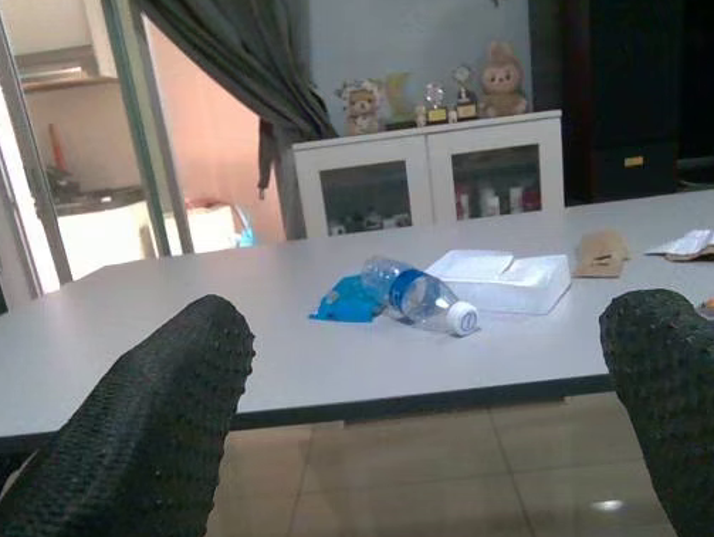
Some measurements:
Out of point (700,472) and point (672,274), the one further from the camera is point (672,274).
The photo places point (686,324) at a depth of 8 cm.
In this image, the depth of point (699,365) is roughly 7 cm.
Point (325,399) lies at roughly 46 cm from the camera.
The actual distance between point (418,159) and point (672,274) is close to 91 cm.
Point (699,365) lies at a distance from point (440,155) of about 143 cm.
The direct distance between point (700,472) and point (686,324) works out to 2 cm.
